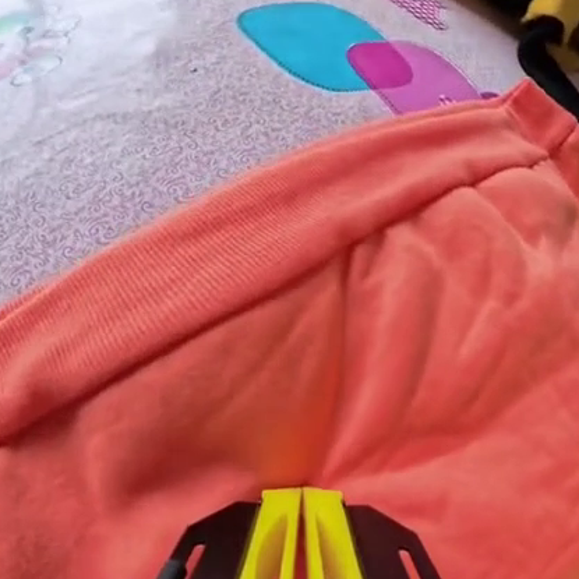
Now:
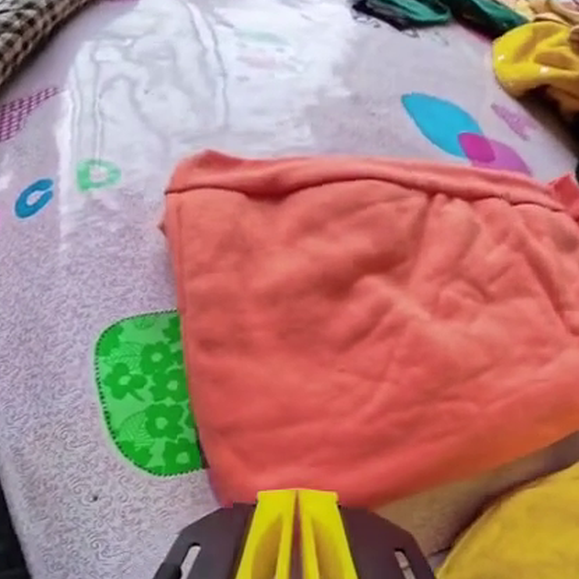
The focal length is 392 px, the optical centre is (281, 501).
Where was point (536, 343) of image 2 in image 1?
[552, 452]
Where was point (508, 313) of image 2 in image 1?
[510, 419]
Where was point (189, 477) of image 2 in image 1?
out of view
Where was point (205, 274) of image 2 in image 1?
out of view
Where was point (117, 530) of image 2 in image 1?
out of view
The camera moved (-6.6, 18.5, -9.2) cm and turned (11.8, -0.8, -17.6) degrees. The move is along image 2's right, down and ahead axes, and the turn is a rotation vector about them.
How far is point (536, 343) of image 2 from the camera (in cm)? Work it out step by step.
Same point in image 1: (552, 452)
Lens distortion: too large to triangulate
Depth by eye ≈ 26.9 cm
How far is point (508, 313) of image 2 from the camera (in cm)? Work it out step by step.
Same point in image 1: (510, 419)
Lens distortion: too large to triangulate
Depth by eye ≈ 26.8 cm
